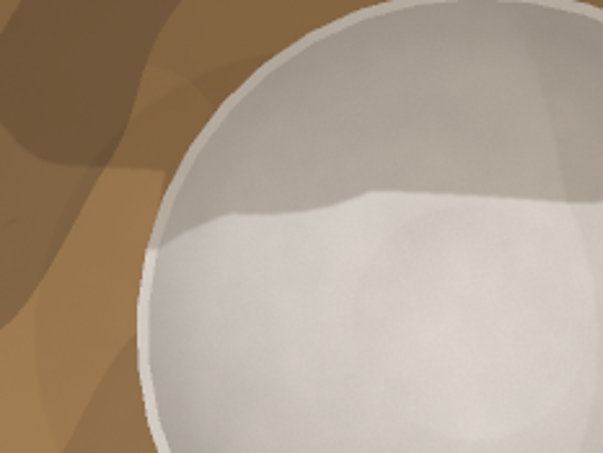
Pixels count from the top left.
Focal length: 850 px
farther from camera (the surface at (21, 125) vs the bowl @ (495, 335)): surface at (21, 125)
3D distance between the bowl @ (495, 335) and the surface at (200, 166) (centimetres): 9.8
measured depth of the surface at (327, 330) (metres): 0.257
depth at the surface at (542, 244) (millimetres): 249
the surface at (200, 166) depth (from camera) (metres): 0.227
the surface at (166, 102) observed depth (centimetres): 28.0
